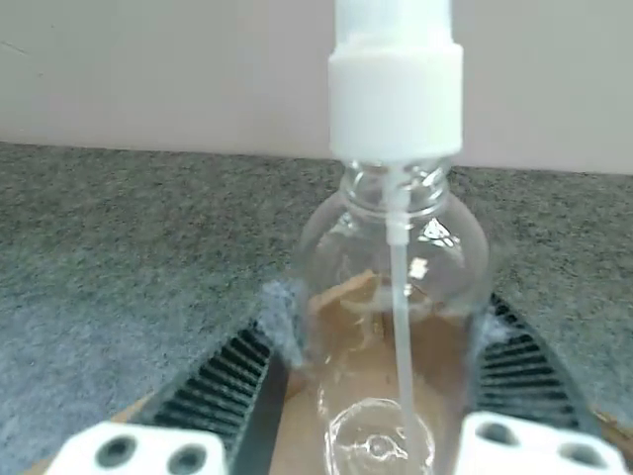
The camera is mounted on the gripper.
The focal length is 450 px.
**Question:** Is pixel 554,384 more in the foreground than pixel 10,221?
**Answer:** Yes

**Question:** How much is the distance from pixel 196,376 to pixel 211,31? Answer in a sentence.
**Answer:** They're about 24.9 cm apart.

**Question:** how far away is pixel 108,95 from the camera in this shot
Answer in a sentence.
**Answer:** I'd estimate 33.3 cm.

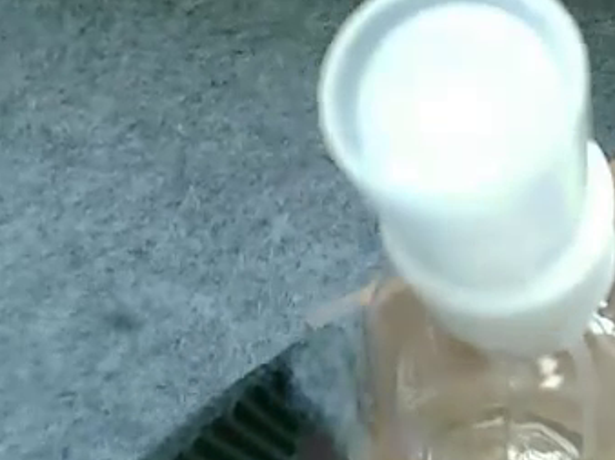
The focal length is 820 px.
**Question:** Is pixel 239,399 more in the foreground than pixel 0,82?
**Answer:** Yes

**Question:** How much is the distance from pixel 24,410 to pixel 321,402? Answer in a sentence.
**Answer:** They're about 13.0 cm apart.

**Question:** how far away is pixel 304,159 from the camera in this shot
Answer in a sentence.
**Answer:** I'd estimate 24.3 cm.

